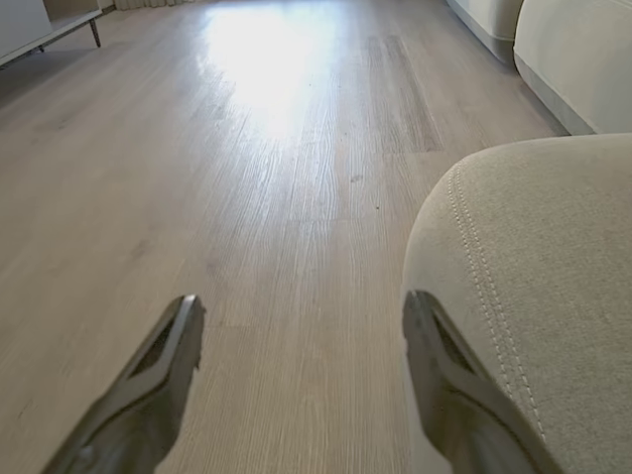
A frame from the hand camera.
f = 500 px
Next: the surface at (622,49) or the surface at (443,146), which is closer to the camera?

The surface at (622,49).

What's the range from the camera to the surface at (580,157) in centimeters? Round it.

Approx. 39 centimeters.

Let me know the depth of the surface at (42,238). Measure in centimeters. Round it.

Approx. 102 centimeters.

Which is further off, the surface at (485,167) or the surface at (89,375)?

The surface at (89,375).

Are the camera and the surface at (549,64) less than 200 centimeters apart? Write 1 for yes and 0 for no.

1

